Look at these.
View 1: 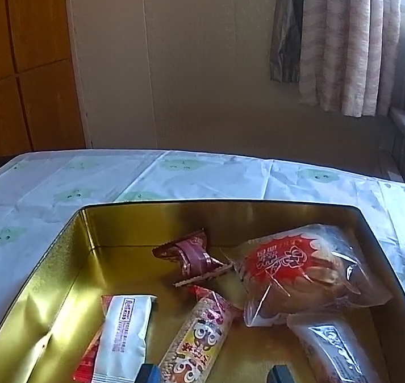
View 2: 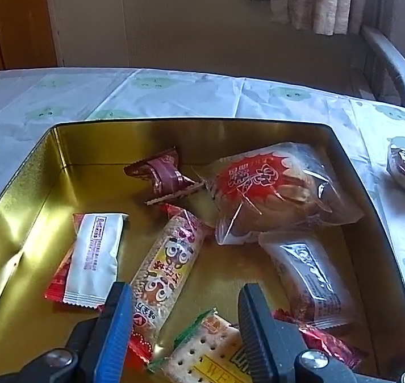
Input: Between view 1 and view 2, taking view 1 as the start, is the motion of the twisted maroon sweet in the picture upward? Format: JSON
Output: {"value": "yes"}
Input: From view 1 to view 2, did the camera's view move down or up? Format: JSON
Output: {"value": "down"}
